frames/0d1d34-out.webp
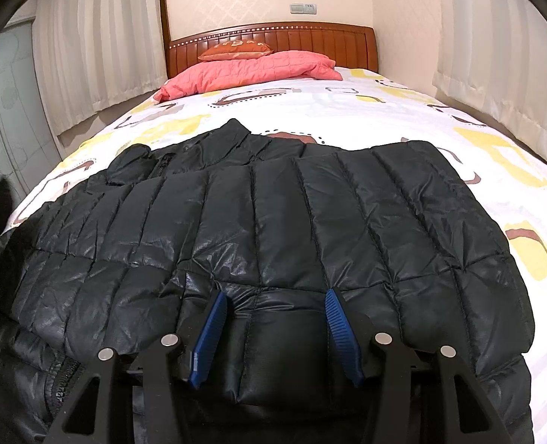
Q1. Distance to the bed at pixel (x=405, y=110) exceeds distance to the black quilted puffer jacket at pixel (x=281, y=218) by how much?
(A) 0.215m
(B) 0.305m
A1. (B) 0.305m

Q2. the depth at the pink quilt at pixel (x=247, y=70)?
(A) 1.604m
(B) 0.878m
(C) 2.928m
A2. (B) 0.878m

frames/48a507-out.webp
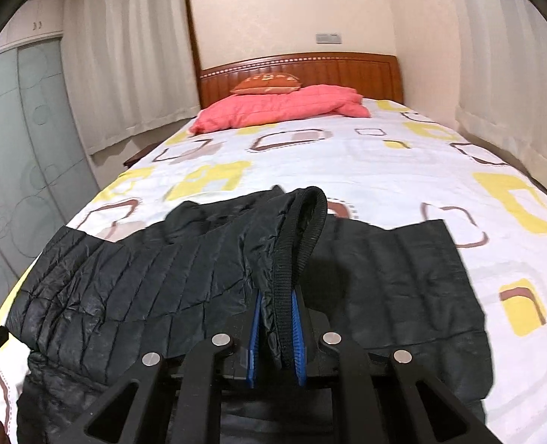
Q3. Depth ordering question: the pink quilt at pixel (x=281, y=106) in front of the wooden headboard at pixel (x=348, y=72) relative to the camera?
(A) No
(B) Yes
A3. (B) Yes

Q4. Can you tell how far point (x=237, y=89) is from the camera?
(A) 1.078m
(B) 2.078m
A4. (A) 1.078m

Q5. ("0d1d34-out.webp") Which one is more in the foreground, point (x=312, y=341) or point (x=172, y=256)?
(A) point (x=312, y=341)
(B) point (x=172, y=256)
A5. (A) point (x=312, y=341)

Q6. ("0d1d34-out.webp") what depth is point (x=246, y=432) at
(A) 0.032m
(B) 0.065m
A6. (B) 0.065m

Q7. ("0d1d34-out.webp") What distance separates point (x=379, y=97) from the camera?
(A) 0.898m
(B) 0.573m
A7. (B) 0.573m

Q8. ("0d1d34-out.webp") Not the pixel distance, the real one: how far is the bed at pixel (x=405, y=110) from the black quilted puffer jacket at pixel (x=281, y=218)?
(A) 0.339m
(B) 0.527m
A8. (B) 0.527m

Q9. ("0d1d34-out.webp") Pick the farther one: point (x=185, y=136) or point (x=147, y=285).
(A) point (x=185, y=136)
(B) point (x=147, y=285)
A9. (A) point (x=185, y=136)

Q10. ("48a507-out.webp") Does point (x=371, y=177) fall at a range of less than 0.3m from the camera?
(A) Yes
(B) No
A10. (B) No

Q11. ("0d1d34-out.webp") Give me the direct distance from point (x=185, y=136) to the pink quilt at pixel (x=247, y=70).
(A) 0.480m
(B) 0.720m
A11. (B) 0.720m

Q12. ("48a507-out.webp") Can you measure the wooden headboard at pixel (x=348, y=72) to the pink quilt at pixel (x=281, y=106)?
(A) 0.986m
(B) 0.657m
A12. (B) 0.657m

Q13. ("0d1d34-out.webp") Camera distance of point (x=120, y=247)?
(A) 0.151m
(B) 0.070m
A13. (A) 0.151m

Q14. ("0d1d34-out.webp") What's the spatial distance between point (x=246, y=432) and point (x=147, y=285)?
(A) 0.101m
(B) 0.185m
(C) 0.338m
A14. (A) 0.101m

